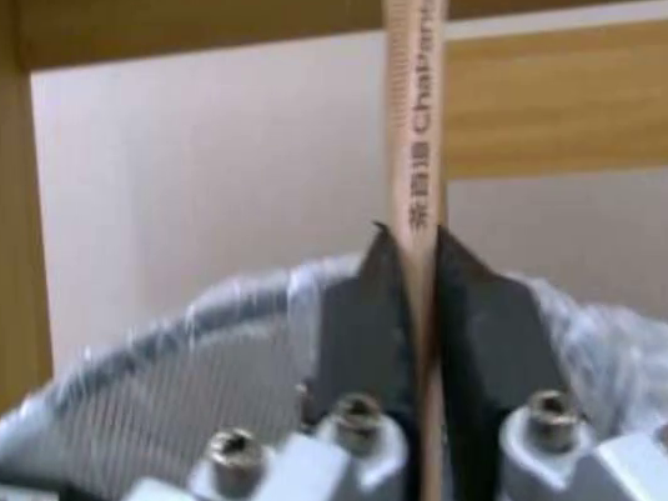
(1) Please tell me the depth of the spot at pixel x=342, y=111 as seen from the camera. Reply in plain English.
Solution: The camera sees the spot at pixel x=342, y=111 at a depth of 117.2 cm.
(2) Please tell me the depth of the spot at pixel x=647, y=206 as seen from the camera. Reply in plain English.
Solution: The camera sees the spot at pixel x=647, y=206 at a depth of 107.7 cm.
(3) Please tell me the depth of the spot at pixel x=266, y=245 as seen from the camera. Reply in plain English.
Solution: The camera sees the spot at pixel x=266, y=245 at a depth of 123.4 cm.
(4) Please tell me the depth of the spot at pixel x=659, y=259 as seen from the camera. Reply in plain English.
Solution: The camera sees the spot at pixel x=659, y=259 at a depth of 108.0 cm.
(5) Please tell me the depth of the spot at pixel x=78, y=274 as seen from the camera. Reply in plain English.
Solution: The camera sees the spot at pixel x=78, y=274 at a depth of 132.5 cm.
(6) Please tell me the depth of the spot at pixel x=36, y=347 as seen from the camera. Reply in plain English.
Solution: The camera sees the spot at pixel x=36, y=347 at a depth of 100.5 cm.
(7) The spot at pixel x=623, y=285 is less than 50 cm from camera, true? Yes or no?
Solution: No.
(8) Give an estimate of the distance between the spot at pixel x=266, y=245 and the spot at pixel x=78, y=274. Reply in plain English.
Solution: The direct distance between the spot at pixel x=266, y=245 and the spot at pixel x=78, y=274 works out to 42.6 cm.
